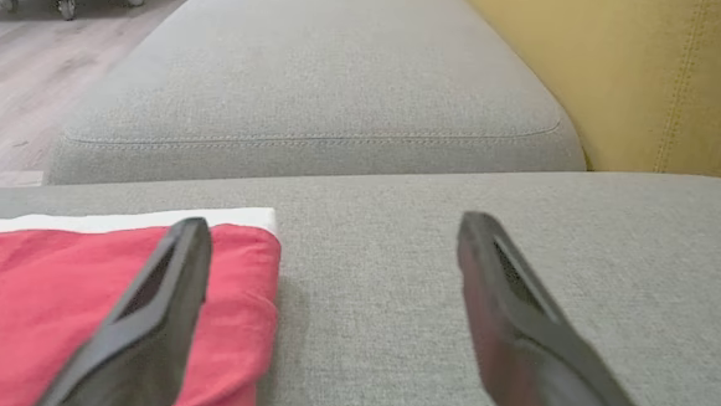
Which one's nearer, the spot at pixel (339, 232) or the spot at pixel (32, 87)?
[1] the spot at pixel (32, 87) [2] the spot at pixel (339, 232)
2
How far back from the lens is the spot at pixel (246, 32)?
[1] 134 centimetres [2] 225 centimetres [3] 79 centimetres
3
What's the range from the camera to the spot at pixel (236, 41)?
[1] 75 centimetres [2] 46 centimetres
1
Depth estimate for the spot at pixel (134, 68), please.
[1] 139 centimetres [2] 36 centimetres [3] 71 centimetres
3
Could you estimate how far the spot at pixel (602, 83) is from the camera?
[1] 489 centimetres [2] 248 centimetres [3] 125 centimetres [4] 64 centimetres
4
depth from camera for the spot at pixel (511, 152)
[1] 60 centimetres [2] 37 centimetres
1
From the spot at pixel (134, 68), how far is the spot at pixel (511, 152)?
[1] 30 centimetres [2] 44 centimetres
2
